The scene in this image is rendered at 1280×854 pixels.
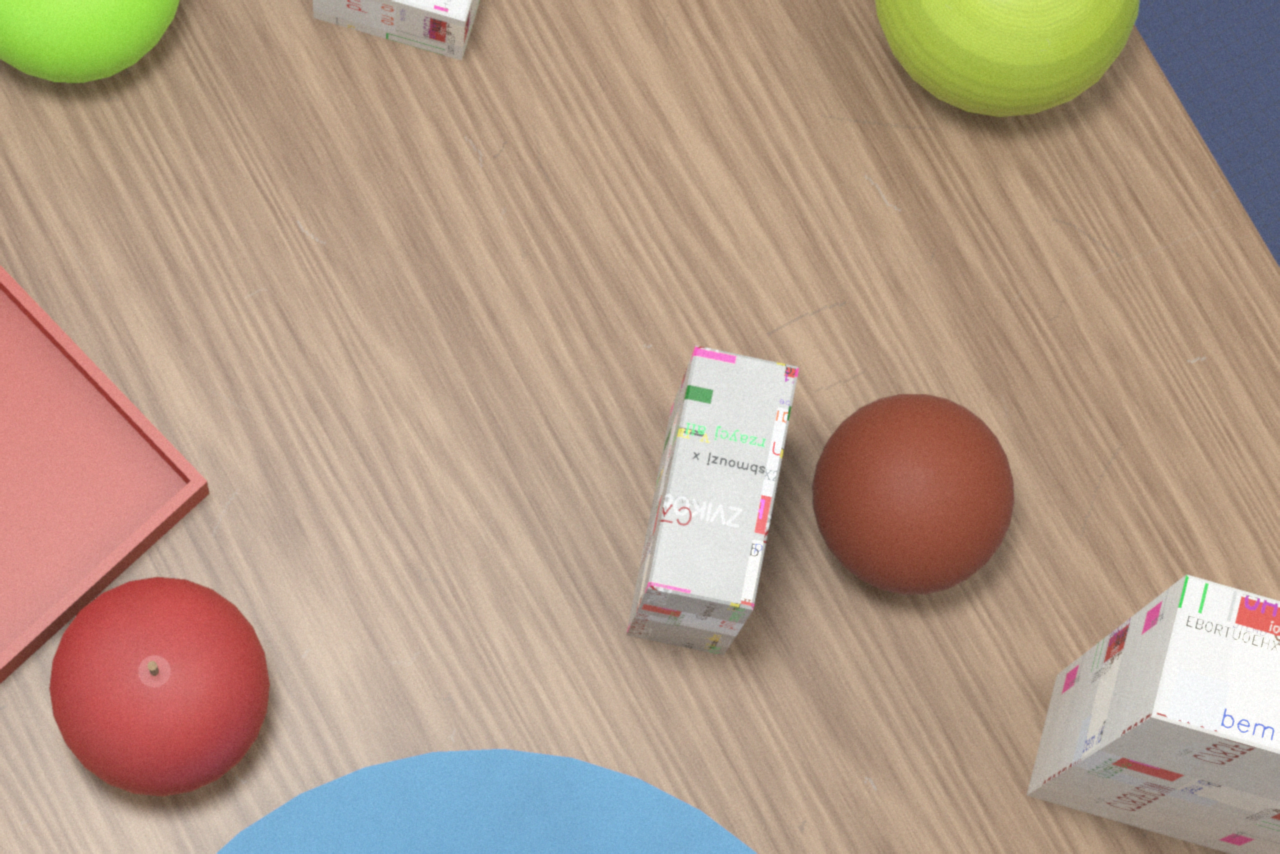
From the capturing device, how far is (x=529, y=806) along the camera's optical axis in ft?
3.232

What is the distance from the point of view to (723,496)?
37.11 inches

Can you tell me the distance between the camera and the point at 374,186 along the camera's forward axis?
1037mm

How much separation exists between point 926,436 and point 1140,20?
1092 mm

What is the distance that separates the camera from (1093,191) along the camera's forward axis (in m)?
1.053

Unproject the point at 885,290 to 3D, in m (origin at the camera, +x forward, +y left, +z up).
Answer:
(1.042, -0.072, 0.040)

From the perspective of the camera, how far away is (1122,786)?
0.955 metres

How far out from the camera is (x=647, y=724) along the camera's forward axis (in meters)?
1.009

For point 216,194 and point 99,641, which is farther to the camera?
point 216,194

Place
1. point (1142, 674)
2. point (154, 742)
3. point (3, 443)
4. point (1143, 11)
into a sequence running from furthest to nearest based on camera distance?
1. point (1143, 11)
2. point (3, 443)
3. point (154, 742)
4. point (1142, 674)

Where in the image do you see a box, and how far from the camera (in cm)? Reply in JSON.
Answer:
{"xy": [712, 501], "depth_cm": 94.2}

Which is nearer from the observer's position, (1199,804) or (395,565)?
(1199,804)

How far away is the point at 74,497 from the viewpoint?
1.007m

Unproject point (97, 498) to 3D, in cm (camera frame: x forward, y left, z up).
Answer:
(100.8, 15.4, -2.0)

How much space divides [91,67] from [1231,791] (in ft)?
1.227

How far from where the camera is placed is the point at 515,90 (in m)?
1.046

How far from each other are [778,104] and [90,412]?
0.221m

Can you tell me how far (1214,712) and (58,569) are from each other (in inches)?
13.32
